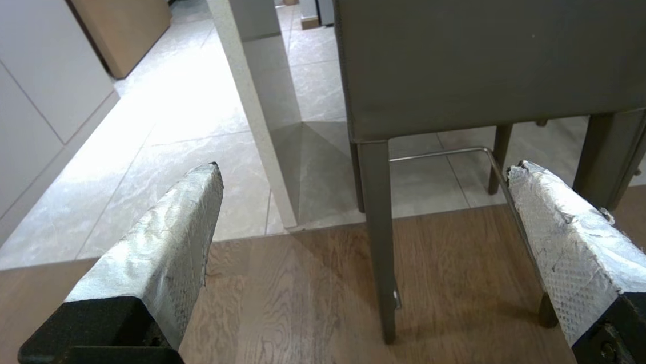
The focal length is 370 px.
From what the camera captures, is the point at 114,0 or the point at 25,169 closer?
the point at 25,169

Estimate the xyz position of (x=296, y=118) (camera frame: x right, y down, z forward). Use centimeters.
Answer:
(-9.6, -23.0, 137.6)

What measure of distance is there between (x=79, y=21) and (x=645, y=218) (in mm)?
2646

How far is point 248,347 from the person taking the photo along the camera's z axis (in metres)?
0.848

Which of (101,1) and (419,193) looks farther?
(101,1)

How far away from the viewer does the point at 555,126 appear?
127.3 centimetres

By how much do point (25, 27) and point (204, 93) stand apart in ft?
2.353

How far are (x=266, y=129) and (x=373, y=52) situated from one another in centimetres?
51.4

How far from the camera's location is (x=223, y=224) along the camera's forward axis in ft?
3.829

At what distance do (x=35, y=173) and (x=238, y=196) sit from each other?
836mm

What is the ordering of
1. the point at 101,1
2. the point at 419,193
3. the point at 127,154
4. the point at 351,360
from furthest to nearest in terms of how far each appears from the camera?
the point at 101,1 > the point at 127,154 > the point at 419,193 > the point at 351,360

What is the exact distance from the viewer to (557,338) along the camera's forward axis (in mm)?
749

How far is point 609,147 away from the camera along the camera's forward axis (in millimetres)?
485

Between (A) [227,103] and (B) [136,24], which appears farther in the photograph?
(B) [136,24]

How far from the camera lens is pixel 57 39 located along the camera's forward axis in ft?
5.456

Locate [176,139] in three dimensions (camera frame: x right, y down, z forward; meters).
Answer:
(-0.622, -0.179, 1.601)

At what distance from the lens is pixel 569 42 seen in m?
0.387

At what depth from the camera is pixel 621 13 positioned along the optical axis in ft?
1.206

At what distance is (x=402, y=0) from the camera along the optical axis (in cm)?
36.4

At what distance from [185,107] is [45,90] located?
1.779 feet

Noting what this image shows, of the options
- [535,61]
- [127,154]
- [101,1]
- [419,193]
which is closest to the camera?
[535,61]

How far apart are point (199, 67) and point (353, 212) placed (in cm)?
150.9

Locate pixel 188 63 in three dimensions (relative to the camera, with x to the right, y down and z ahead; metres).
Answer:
(-0.792, -0.695, 2.238)
